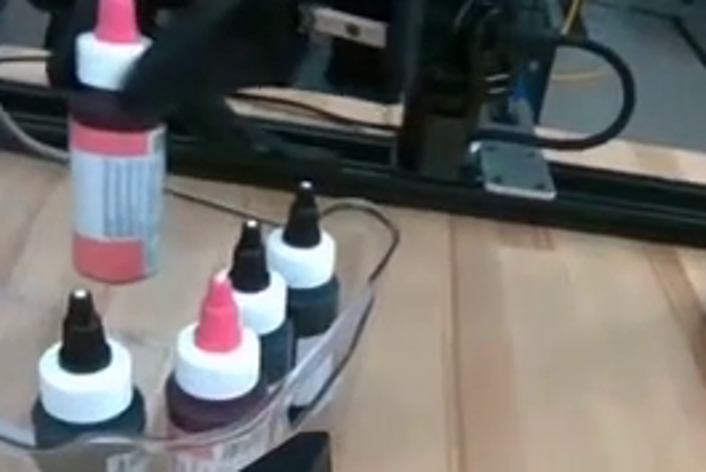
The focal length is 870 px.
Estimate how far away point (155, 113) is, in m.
0.319
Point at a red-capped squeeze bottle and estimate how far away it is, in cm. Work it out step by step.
Location: (113, 140)
Edge pixels: (70, 125), (153, 125)
Apparent size = 153 - 70 = 83 px
Actual size ~ 2.9 cm
Distance from the camera = focal length * actual size / apparent size = 870 * 2.9 / 83 = 30.4 cm
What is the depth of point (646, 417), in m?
0.455
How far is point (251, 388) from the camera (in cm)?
29.1
